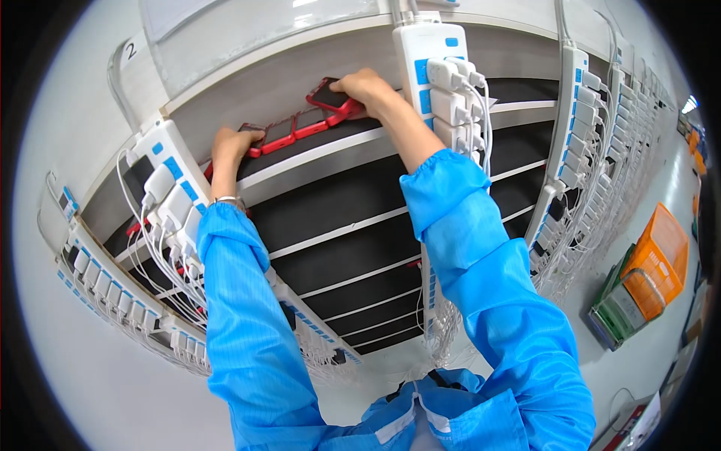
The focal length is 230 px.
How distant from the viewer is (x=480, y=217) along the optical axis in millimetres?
218

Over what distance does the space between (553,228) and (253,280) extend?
2.452 feet

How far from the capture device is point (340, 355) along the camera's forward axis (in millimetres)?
716

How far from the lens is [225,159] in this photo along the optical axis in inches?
10.49

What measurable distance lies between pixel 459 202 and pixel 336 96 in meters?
0.28

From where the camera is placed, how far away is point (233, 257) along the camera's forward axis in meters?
0.23

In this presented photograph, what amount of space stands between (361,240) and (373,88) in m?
0.39

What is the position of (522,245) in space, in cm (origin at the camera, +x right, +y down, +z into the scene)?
(17.7, 2.2, 21.6)

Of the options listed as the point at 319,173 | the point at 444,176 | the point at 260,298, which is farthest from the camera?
the point at 319,173

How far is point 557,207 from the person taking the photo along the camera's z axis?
0.48m

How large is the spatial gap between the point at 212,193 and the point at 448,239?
30.2 centimetres

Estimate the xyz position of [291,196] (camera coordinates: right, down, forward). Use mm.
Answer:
(-180, -73, 534)

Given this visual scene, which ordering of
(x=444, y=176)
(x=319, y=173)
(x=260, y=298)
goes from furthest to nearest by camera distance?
(x=319, y=173), (x=260, y=298), (x=444, y=176)

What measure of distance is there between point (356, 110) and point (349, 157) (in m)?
0.22

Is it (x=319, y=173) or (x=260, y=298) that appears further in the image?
(x=319, y=173)

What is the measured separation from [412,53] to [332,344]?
2.500ft

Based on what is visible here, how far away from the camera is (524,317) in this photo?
173 millimetres

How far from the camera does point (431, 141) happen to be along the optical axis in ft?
0.80

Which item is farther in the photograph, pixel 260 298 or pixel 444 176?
pixel 260 298

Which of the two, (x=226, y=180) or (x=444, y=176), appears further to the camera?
(x=226, y=180)

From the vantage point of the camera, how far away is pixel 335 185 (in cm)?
52.9

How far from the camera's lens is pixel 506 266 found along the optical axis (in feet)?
0.64

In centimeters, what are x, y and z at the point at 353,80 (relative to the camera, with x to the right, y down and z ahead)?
(-1.7, -20.0, 26.9)
